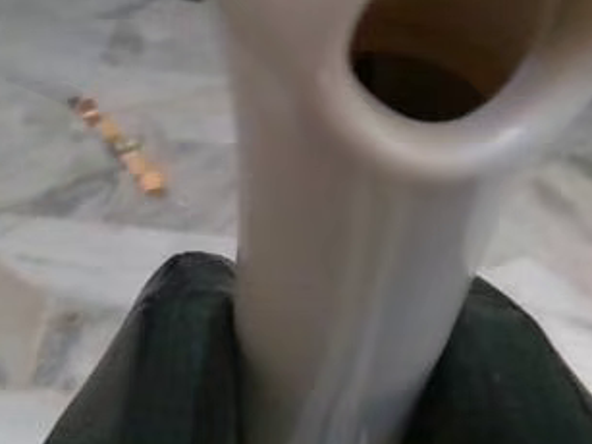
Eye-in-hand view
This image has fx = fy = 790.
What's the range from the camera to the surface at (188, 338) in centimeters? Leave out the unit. 7.6
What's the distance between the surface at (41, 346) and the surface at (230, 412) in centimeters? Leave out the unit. 108.0
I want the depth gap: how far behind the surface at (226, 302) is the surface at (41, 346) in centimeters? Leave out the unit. 100.0
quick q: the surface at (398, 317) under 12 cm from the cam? yes
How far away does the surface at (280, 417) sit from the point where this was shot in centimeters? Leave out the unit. 7.5
